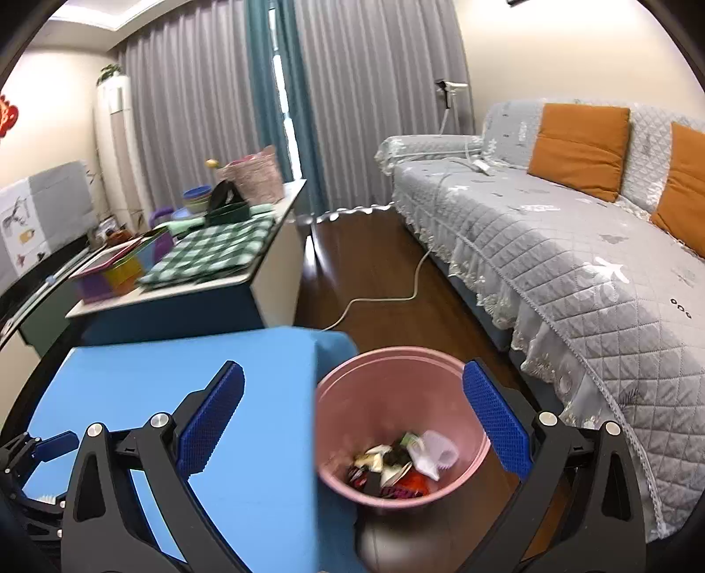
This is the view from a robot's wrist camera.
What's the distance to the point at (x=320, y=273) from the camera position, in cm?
127.7 cm.
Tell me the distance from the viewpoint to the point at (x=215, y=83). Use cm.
149.7 cm.
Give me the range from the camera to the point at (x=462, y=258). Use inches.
30.4 in.
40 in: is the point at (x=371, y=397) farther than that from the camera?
Nope.
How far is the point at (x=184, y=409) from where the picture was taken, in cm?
7.0 cm.
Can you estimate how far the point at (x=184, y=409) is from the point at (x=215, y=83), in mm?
2459 mm.
